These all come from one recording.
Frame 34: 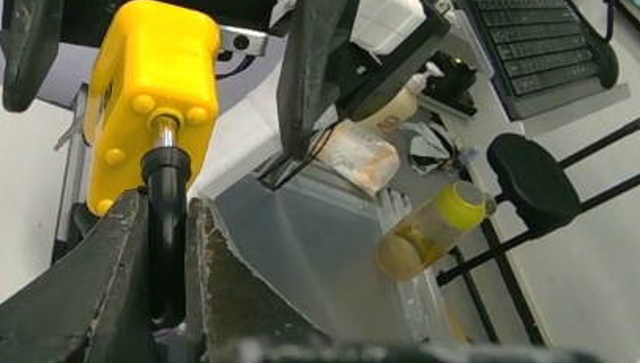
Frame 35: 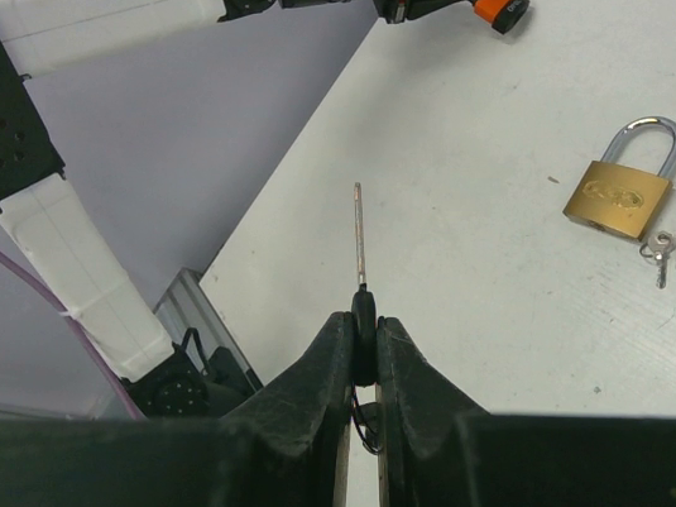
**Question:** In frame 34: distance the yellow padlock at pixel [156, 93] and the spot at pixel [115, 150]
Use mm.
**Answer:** 18 millimeters

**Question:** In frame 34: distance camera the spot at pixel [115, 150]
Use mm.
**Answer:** 151 millimeters

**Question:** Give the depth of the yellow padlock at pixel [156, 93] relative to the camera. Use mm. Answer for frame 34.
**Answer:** 144 millimeters

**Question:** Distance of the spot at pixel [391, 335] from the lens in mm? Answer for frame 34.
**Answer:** 960 millimeters

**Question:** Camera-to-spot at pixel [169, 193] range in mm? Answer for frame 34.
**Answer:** 135 millimeters

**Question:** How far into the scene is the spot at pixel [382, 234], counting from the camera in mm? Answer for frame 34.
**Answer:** 1095 millimeters

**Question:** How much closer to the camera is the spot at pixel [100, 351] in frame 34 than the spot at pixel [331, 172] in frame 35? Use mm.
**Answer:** 623 millimeters

